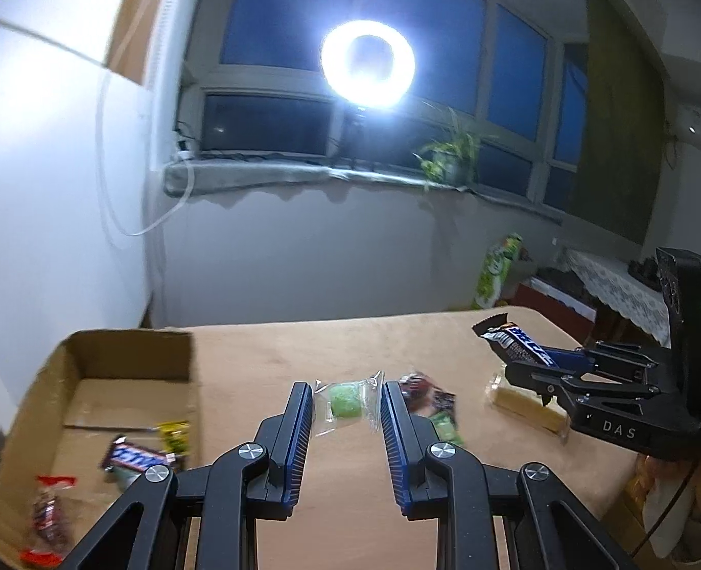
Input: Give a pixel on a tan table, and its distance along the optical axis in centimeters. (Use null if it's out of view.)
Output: <302, 359>, 38 cm
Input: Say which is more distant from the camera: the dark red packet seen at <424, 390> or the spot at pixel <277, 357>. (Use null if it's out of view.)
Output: the spot at pixel <277, 357>
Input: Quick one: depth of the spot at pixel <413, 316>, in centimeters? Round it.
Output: about 52 cm
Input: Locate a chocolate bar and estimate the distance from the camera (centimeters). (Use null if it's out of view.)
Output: <136, 456>, 18 cm
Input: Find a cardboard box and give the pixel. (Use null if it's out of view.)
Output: <97, 374>
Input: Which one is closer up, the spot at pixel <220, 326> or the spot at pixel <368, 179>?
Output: the spot at pixel <220, 326>
